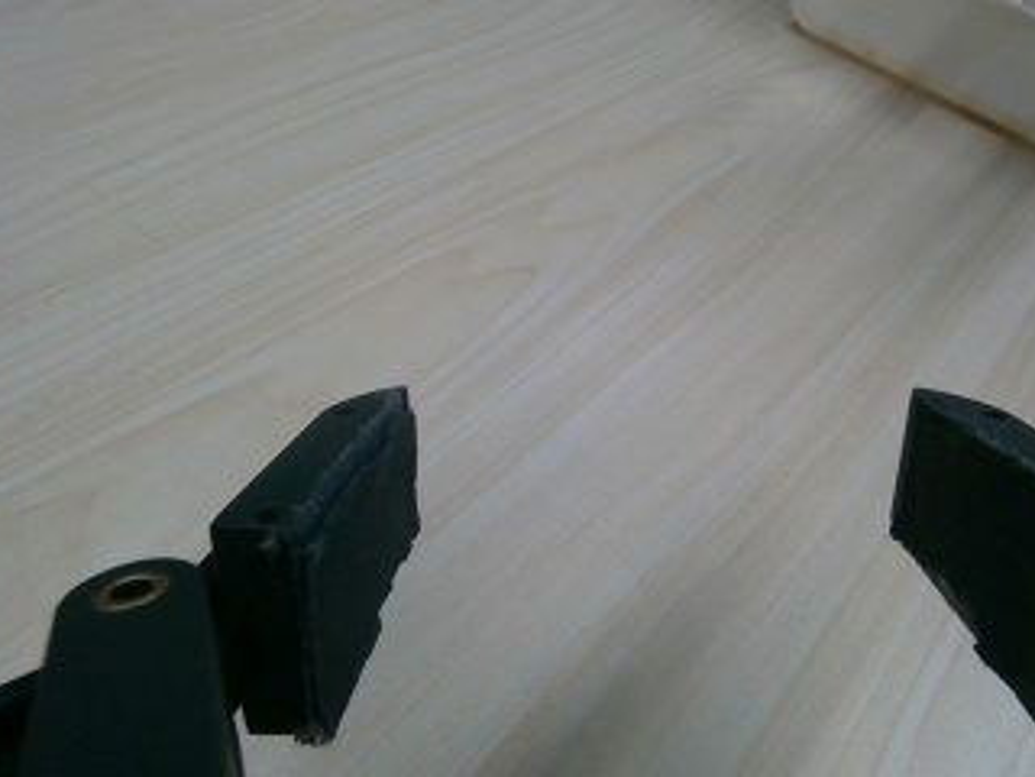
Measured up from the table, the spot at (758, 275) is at 0 millimeters.
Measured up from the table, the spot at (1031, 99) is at 22 millimeters.
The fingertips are 64 millimeters off the table.
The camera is 156 millimeters above the table.
